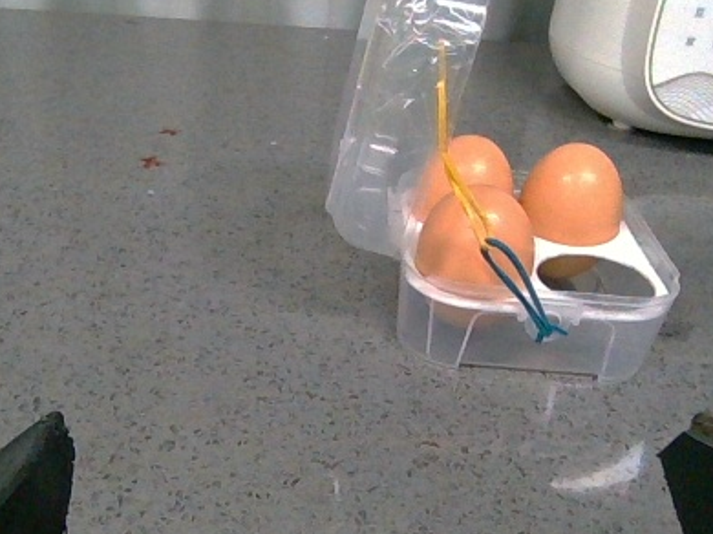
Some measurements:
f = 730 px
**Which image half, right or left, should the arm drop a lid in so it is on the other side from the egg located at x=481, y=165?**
left

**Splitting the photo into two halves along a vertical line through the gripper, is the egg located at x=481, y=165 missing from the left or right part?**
left

